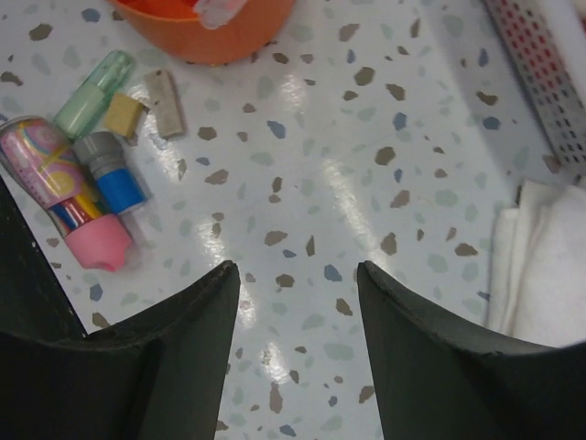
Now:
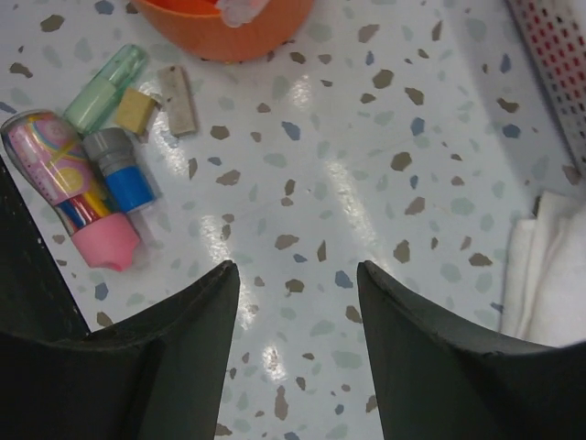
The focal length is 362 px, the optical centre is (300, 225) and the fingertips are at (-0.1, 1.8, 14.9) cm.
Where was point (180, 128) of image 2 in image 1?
[168, 130]
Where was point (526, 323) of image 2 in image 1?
[511, 311]
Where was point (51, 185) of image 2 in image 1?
[43, 189]
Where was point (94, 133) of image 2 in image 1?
[84, 137]
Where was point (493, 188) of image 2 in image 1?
[475, 179]
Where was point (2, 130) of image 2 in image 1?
out of view
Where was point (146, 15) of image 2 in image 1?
[131, 21]
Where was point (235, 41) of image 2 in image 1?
[217, 44]
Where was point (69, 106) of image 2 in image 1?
[59, 112]
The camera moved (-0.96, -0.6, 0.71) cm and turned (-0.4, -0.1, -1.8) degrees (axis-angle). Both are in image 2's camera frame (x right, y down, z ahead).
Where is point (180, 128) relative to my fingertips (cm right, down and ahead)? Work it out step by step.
Same point in image 1: (168, 130)
Lens distortion: small
Without the rotation = (168, 130) rotated by (0.4, 0.1, 1.8) degrees = (172, 123)
Parallax in x = 172 − 180 = -8 px, too small to triangulate
Estimated depth ≈ 29.4 cm
Right of the camera = (x − centre x) × depth / focal length = (180 − 300) × 29.4 / 362 = -9.7 cm
Down from the camera = (y − centre y) × depth / focal length = (128 − 225) × 29.4 / 362 = -7.9 cm
From the fingertips = (right, down, depth) − fingertips = (-9.7, -7.9, 29.4) − (-0.1, 1.8, 14.9) = (-9.6, -9.7, 14.5) cm
Would closing now pinch that exact spot? no
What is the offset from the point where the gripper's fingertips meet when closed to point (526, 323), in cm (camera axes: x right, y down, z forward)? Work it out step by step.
Same point in image 1: (511, 311)
Lens distortion: small
Without the rotation = (511, 311) rotated by (0.4, 0.1, 1.8) degrees = (509, 315)
Parallax in x = 509 − 526 = -17 px
Pixels from centre = 509 − 300 = 209 px
Depth = (focal length × move right − pixels from centre × move ahead) / parallax = (362 × (-0.96) − 209 × 0.71) / (-17) = (-347.52 − 148.39) / (-17) = -495.91 / (-17) = 29.2 cm
Right of the camera ≈ 18.5 cm
Down from the camera ≈ 8.0 cm
From the fingertips = (right, down, depth) − fingertips = (18.5, 8.0, 29.2) − (-0.1, 1.8, 14.9) = (18.6, 6.2, 14.3) cm
Would closing now pinch that exact spot? no
